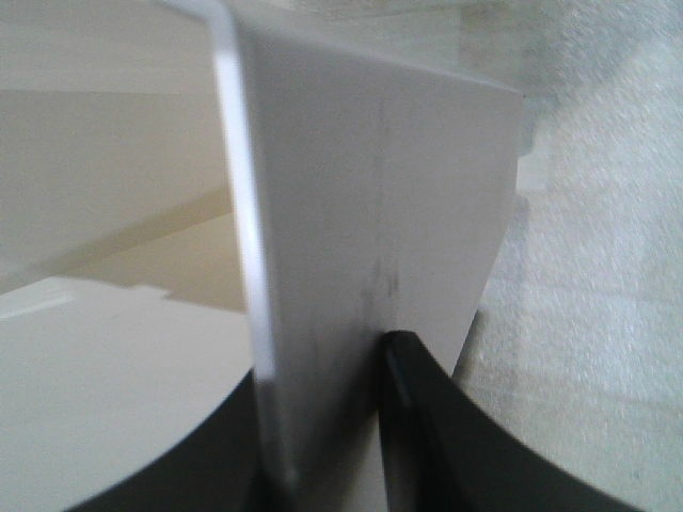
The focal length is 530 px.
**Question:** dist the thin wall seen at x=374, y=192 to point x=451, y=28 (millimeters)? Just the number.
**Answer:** 674

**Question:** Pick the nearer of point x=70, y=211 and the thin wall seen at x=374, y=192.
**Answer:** thin wall seen at x=374, y=192

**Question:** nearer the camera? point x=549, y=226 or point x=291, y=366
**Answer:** point x=291, y=366

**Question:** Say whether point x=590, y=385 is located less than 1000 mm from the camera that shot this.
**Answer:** Yes

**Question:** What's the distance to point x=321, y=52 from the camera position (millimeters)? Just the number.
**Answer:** 91

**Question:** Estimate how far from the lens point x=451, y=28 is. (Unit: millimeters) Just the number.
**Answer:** 712

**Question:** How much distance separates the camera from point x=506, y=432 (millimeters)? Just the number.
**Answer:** 84

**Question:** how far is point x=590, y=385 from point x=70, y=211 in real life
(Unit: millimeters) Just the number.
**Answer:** 603

